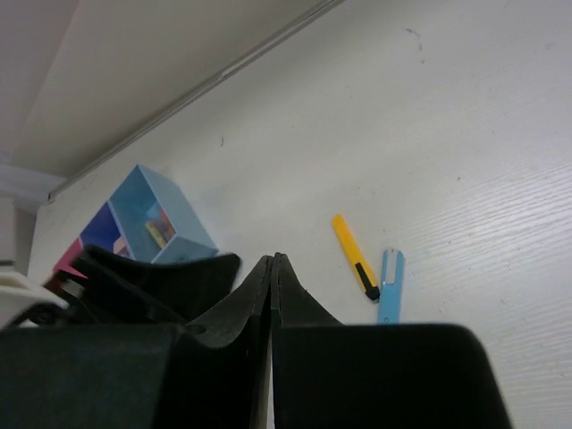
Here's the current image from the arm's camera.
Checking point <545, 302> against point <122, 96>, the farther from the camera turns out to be point <122, 96>.
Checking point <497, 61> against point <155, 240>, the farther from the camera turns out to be point <155, 240>.
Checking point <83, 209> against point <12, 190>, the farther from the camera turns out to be point <12, 190>.
